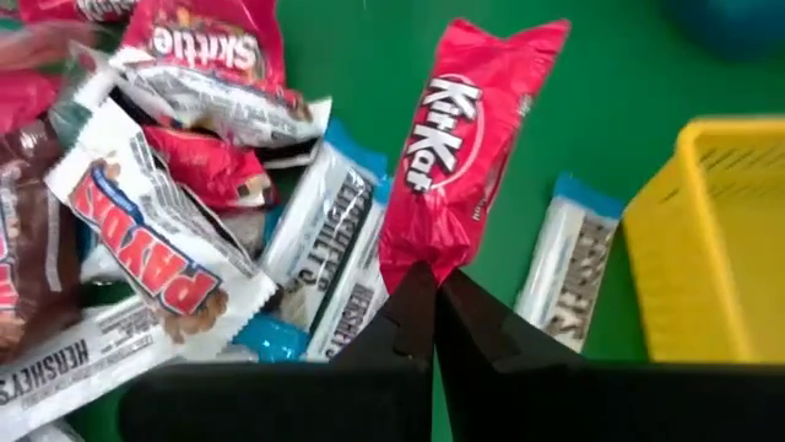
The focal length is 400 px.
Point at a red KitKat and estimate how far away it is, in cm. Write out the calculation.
Pixel: (464, 135)
Opposite edges: (411, 128), (504, 167)
Apparent size = √((504 − 411)² + (167 − 128)²) = 101 px
Physical size ≈ 2.7 cm
Distance = focal length × physical size ÷ apparent size = 400 × 2.7 ÷ 101 = 10.7 cm
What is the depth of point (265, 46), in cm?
17.9
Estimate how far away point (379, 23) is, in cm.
20.4
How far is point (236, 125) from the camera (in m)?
0.158
